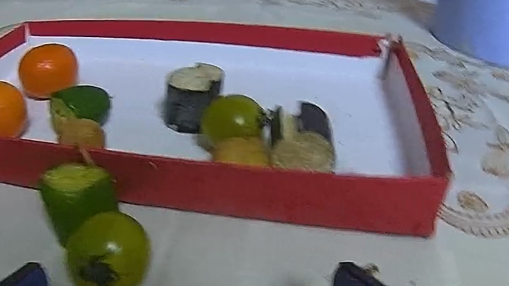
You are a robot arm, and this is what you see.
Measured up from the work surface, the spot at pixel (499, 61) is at 0mm.
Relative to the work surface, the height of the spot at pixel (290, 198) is 18mm.
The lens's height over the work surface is 148mm.
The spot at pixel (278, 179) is 28mm above the work surface.
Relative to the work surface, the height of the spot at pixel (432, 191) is 29mm.
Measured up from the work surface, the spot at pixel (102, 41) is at 18mm.
